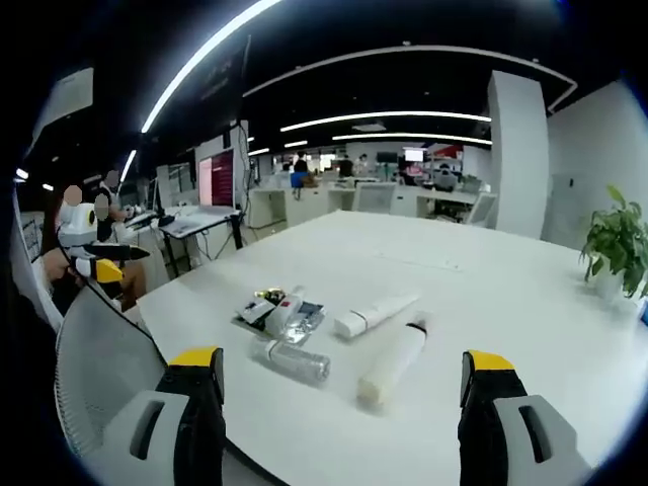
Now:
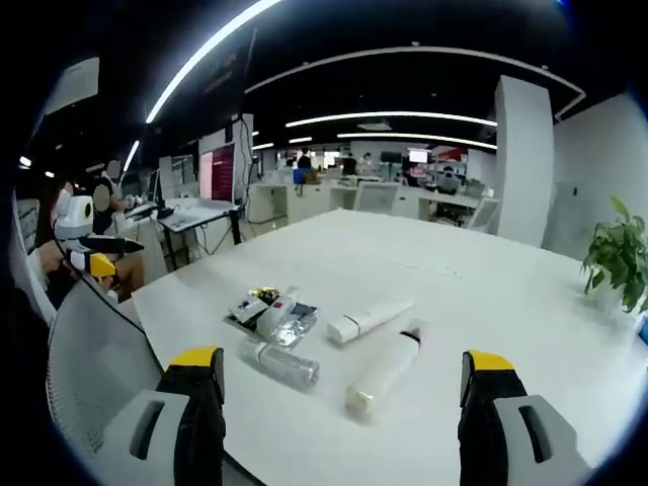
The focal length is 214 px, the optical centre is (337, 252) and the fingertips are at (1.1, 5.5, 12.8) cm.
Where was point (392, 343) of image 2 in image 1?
[399, 335]
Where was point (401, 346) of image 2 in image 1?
[408, 338]
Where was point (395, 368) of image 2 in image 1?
[403, 359]
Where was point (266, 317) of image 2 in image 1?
[275, 316]
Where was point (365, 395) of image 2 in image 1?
[376, 386]
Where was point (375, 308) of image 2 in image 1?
[380, 303]
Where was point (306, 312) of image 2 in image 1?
[313, 310]
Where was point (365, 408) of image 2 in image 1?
[377, 398]
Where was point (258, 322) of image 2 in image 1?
[267, 321]
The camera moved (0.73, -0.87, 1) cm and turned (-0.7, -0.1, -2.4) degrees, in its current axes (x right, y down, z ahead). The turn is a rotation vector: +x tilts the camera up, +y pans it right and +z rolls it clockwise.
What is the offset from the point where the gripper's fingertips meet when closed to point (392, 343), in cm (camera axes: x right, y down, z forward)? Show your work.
Match in image 1: (399, 335)
Lens distortion: small
Without the rotation = (399, 335) rotated by (0.7, 0.1, 2.4) degrees = (396, 335)
Disparity in y = 335 - 343 = -8 px, too small to triangulate
Estimated depth ≈ 26.9 cm
Right of the camera ≈ 7.6 cm
Down from the camera ≈ 12.5 cm
Offset = (right, down, depth) - fingertips = (7.6, 12.5, 26.9) - (1.1, 5.5, 12.8) = (6.5, 7.0, 14.1) cm
Is that point where the fingertips would close? no
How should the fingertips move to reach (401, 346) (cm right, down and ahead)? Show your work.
Match in image 1: (408, 338)
Lens distortion: small
Without the rotation = (408, 338) rotated by (0.7, 0.1, 2.4) degrees = (404, 338)
Disparity in y = 338 - 346 = -8 px, too small to triangulate
Estimated depth ≈ 26.1 cm
Right of the camera ≈ 8.7 cm
Down from the camera ≈ 12.8 cm
Offset = (right, down, depth) - fingertips = (8.7, 12.8, 26.1) - (1.1, 5.5, 12.8) = (7.6, 7.3, 13.3) cm
Is that point where the fingertips would close? no
